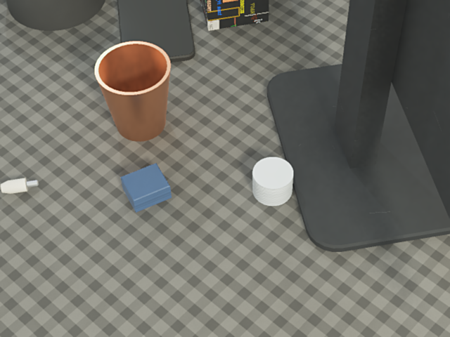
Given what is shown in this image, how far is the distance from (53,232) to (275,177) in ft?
0.673

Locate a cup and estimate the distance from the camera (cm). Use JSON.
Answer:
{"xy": [136, 76], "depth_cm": 82.0}

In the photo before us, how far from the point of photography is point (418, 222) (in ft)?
2.428

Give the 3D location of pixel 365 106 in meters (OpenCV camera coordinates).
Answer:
(0.120, -0.053, 0.714)

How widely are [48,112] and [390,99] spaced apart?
1.123 feet

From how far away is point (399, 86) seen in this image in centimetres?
68.3

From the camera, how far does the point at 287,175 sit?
756mm

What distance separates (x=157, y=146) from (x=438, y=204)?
27.0cm

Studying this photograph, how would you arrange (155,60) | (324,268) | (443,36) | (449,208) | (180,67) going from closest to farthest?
(443,36) < (449,208) < (324,268) < (155,60) < (180,67)

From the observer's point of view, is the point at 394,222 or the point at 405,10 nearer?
the point at 405,10

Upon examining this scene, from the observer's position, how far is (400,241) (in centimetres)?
73.5

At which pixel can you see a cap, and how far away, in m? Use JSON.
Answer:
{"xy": [272, 181], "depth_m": 0.751}

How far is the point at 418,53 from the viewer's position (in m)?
0.624

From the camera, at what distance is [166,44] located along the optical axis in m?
0.892

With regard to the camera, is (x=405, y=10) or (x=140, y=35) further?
(x=140, y=35)

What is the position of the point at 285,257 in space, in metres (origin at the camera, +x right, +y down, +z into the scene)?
(0.053, 0.078, 0.732)

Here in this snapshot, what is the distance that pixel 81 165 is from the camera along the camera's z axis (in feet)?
2.630

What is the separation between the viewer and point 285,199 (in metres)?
0.764

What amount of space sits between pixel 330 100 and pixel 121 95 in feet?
0.700
